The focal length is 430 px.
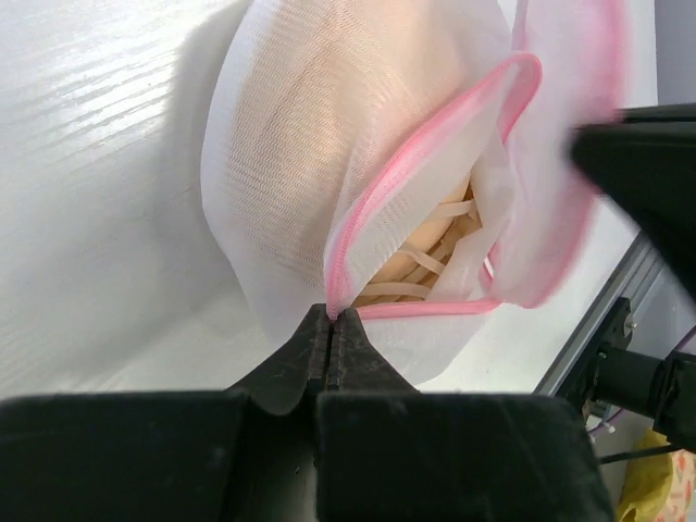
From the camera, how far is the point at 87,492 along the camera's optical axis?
1.16 inches

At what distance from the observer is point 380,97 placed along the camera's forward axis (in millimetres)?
144

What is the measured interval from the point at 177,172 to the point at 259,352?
8.8 cm

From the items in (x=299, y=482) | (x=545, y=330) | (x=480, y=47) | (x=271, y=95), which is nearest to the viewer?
(x=299, y=482)

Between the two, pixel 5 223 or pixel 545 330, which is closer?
pixel 5 223

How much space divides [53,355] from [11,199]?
5.4cm

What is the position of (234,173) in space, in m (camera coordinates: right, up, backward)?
(-0.041, 0.033, -0.148)

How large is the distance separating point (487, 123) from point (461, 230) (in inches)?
1.67

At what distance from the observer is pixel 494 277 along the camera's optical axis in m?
0.18

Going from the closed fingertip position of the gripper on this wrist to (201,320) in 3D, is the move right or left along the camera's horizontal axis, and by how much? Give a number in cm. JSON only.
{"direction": "left", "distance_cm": 5.7}

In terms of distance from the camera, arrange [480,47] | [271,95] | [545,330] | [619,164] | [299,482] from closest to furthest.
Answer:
[299,482] < [619,164] < [271,95] < [480,47] < [545,330]

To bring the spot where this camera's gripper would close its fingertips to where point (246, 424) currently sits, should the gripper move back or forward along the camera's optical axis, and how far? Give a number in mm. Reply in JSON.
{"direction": "back", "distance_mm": 110}

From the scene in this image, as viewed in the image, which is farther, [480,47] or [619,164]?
[480,47]

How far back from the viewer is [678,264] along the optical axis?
0.12 meters

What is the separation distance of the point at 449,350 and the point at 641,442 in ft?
2.04

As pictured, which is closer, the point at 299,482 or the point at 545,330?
the point at 299,482

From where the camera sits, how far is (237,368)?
7.64 inches

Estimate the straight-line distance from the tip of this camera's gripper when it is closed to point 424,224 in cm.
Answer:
5.0

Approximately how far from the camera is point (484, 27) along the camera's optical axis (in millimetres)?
168

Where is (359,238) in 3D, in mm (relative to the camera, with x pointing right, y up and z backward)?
(3, 9, -139)

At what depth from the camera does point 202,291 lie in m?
0.18

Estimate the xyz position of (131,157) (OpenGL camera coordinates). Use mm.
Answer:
(-80, 40, -153)

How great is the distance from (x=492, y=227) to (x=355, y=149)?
69 millimetres

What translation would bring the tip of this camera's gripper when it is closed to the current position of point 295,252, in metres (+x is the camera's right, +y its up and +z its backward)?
(-0.014, 0.021, -0.002)

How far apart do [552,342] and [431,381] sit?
186 millimetres

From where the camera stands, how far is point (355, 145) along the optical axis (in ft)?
0.47

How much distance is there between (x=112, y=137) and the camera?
14.9 centimetres
